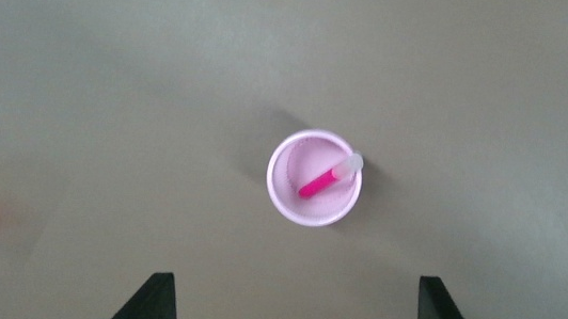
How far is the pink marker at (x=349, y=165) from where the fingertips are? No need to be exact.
Approx. 23 cm.
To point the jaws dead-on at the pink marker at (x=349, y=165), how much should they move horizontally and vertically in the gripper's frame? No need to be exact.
Right 3 cm; up 2 cm.
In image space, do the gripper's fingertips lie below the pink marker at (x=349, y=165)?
Yes.
